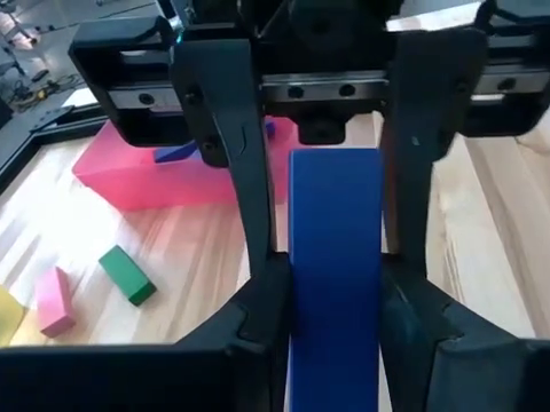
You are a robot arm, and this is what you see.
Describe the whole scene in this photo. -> A black gripper holds an upright blue block close to the camera above a pale wooden surface. Behind it sits a pink container with something blue inside, and a few coloured blocks lie to the left. A floor with cables and other equipment is blurred in the top left corner.
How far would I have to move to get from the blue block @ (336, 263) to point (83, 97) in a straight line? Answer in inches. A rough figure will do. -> 30
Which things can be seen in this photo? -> A black gripper, blue, green, pink and yellow blocks, a pink container, a wooden surface, and some cables in the background.
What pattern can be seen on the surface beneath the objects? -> It has a streaky wood grain in pale tan tones.
